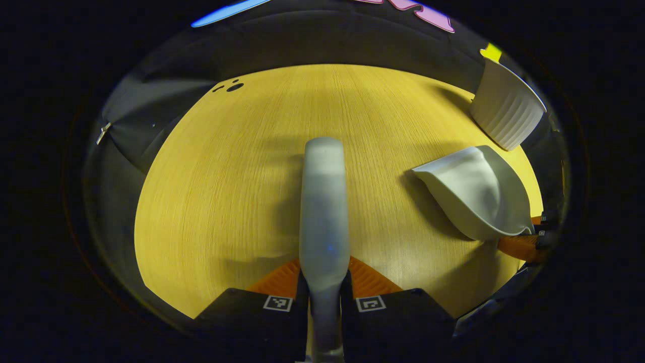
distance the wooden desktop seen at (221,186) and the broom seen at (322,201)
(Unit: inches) 5.6
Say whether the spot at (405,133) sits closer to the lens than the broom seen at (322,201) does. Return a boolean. False
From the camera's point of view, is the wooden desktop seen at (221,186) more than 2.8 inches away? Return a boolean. True
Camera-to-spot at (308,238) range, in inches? 4.4
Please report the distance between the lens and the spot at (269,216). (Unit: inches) 6.3
